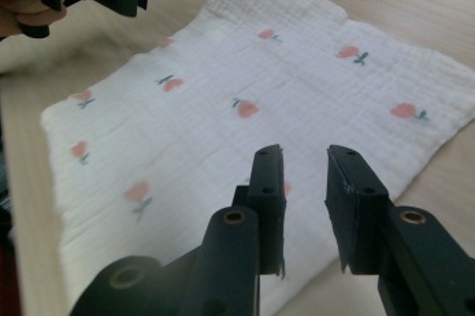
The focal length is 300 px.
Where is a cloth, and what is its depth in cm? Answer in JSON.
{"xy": [284, 74], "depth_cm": 24.1}
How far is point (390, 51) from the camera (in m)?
0.232
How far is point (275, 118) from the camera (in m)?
0.214
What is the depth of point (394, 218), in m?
0.068
